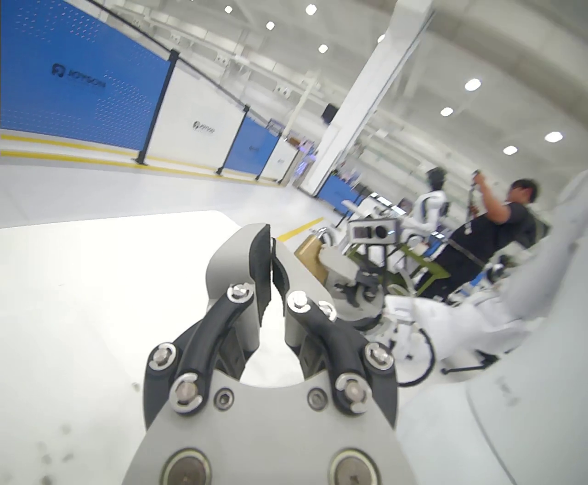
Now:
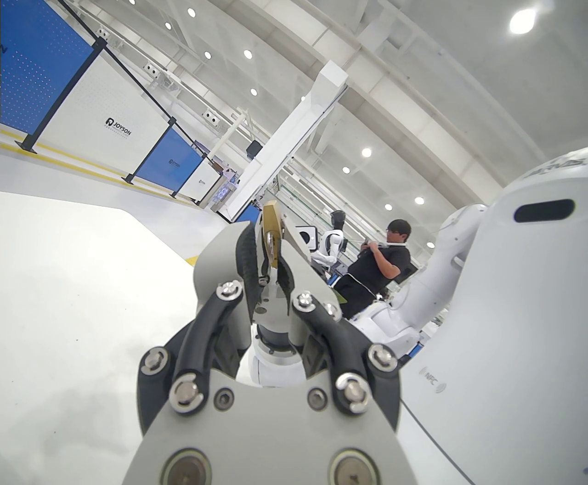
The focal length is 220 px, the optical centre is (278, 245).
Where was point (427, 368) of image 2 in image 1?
[504, 377]
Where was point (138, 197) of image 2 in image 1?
[228, 187]
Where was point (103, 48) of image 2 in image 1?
[177, 59]
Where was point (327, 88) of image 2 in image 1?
[409, 19]
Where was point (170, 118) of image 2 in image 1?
[244, 106]
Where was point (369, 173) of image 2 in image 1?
[479, 111]
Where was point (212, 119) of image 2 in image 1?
[284, 92]
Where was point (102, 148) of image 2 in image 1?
[195, 148]
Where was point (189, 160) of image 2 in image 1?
[266, 142]
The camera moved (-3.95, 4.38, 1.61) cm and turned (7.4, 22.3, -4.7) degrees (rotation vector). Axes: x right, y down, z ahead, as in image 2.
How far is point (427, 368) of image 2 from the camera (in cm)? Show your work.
Same point in image 1: (504, 377)
Lens distortion: too large to triangulate
Estimated depth ≈ 24.2 cm
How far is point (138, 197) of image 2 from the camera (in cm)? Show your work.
Same point in image 1: (228, 187)
Lens distortion: small
Corrected for the turn = (228, 187) rotated by (-7.4, -22.3, 4.7) degrees = (132, 201)
Shift in x = 132 - 138 = -6 px, too small to triangulate
Estimated depth ≈ 287.7 cm
